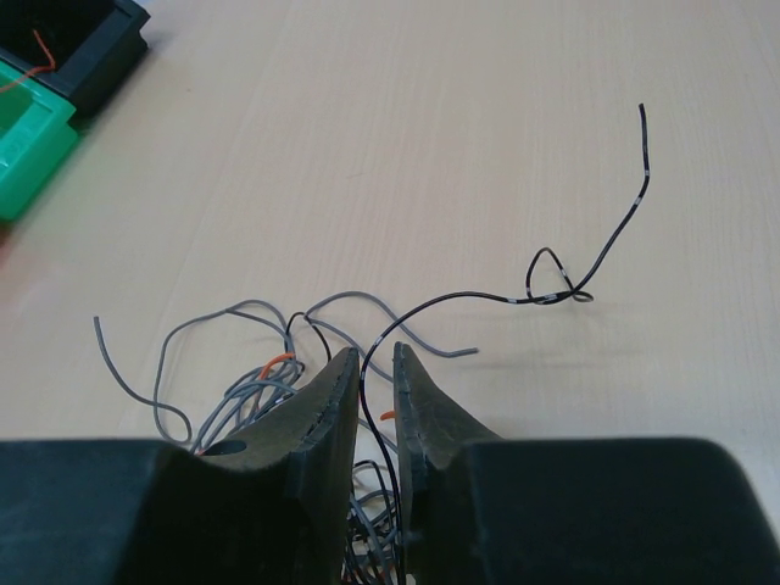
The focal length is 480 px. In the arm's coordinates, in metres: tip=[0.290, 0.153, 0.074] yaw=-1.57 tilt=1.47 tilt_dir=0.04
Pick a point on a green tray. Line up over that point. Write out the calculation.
Green tray: at (37, 134)
Going straight down, the gripper lands at: (437, 418)
Gap right in the image ≈ -0.319 m
Gap up in the image ≈ 0.271 m
Image right, in the arm's axes = (cos(yaw), sin(yaw)) = (cos(-1.57), sin(-1.57)) = (0.001, -1.000)
Image up, in the arm's axes = (-sin(yaw), cos(yaw)) = (1.000, 0.001)
Move = gap right × image right + gap up × image up = -0.319 × (0.001, -1.000) + 0.271 × (1.000, 0.001) = (0.271, 0.319) m
New position = tip + move = (0.290, 0.153) + (0.271, 0.319) = (0.561, 0.472) m
Length of the move = √(0.271² + 0.319²) = 0.419 m
Already lined up (within 0.02 m)? 0.419 ≥ 0.02, so no
